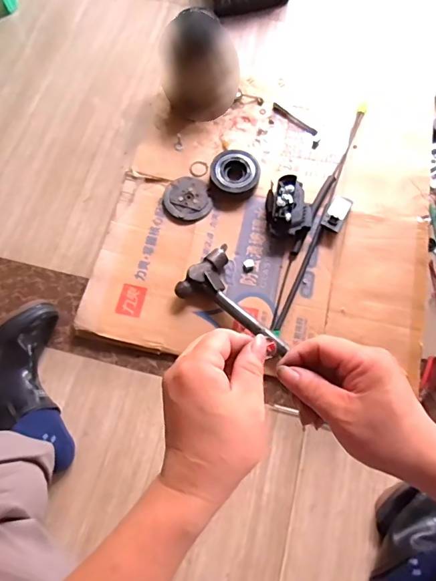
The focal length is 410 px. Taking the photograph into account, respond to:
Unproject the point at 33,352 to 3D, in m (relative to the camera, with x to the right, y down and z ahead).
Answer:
(-0.332, 0.112, 0.744)

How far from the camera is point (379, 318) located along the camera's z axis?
30.20 inches

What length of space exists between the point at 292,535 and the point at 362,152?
0.763 metres

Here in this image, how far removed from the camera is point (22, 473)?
1.514ft

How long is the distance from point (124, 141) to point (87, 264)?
31.7cm

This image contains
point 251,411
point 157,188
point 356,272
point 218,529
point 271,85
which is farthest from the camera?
point 271,85

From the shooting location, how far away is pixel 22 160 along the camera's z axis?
3.071 ft

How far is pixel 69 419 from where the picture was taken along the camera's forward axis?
28.49 inches

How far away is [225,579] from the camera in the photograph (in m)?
0.651

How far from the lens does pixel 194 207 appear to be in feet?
2.824

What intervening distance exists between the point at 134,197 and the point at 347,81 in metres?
0.584

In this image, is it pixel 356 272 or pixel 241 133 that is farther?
pixel 241 133

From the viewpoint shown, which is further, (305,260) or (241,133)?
(241,133)

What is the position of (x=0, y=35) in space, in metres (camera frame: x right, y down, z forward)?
(-0.612, -0.719, 1.165)

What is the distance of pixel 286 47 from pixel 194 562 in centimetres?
115.2

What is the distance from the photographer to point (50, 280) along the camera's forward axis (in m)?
0.838

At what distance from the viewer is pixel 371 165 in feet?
2.910

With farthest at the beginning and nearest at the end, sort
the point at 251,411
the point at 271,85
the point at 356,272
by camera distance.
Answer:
1. the point at 271,85
2. the point at 356,272
3. the point at 251,411

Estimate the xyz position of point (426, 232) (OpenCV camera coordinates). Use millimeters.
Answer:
(410, -114, 817)

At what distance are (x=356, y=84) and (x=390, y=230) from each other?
1.312 ft

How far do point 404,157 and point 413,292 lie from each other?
1.029ft

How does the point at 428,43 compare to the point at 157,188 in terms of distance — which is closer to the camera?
the point at 157,188

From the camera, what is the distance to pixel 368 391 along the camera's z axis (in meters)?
0.288
